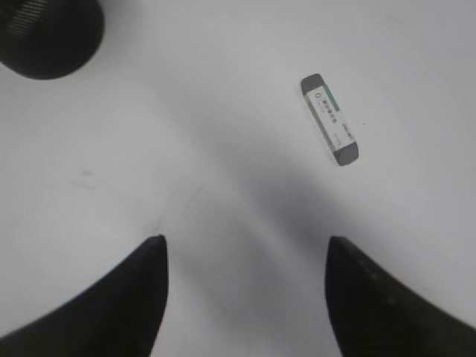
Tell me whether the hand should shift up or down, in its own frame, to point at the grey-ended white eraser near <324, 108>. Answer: up
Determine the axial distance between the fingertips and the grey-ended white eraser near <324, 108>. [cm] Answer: 14.7
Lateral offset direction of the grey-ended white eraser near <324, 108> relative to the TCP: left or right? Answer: right
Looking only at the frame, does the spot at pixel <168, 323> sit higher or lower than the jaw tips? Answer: lower
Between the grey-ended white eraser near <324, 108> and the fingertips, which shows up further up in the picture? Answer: the grey-ended white eraser near <324, 108>
